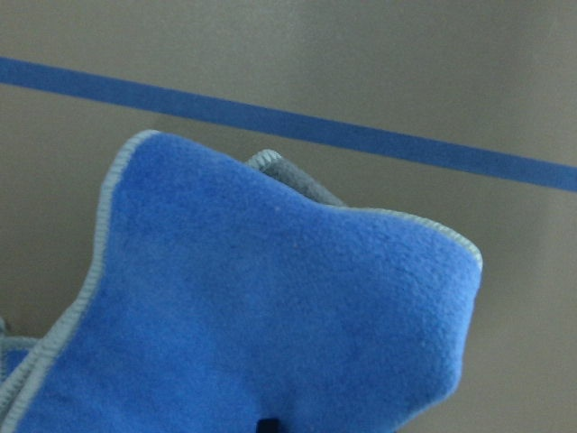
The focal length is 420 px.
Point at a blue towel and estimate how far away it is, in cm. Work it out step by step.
Position in the image: (271, 324)
Edges: (85, 281), (480, 281)
Size in the image = 480 − 85 = 395 px
Physical size ≈ 14.5 cm
Distance from the camera = focal length × physical size / size in the image = 420 × 14.5 / 395 = 15.4 cm
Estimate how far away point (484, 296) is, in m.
0.185
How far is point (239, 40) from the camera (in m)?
0.172
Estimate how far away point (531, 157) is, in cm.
18.0
